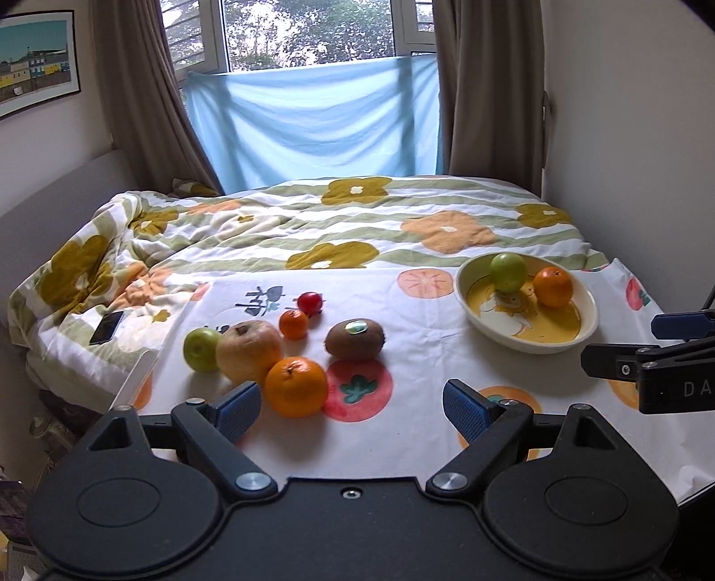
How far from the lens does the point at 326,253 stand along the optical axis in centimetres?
90.1

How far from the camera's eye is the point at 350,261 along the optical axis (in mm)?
852

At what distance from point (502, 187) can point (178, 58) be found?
1.745 meters

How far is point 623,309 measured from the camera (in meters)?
0.371

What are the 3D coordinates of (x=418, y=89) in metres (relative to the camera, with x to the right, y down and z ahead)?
(0.328, -1.074, 1.335)

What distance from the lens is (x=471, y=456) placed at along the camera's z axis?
70 millimetres

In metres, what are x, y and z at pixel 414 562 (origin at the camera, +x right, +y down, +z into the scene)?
(0.010, 0.040, 0.041)

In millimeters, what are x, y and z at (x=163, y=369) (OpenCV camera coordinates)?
(-233, 73, 362)

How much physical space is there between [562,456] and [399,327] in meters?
0.334

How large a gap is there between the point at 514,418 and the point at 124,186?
184.0 cm

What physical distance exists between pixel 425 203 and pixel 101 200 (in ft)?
4.626

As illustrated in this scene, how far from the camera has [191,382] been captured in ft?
1.143

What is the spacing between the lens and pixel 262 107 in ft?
4.602

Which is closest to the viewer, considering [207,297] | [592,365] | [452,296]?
[592,365]

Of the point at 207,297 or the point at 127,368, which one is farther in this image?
the point at 127,368

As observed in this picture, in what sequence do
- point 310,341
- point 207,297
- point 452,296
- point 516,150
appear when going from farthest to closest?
point 516,150 → point 207,297 → point 452,296 → point 310,341

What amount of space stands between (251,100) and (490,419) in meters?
1.765

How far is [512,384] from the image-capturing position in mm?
311

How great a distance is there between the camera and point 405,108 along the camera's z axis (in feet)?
4.610

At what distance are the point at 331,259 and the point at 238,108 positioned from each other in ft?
3.804

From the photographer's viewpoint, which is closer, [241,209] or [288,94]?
[241,209]

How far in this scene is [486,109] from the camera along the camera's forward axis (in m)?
1.209

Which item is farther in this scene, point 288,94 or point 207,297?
point 288,94
